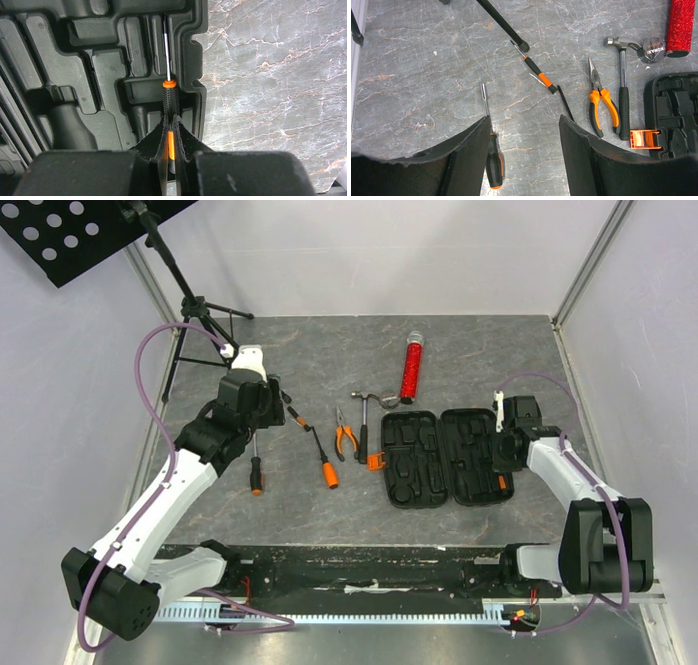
Question: remaining fingertip advance to the slim screwdriver located at (169, 98)?
Answer: 0.7 cm

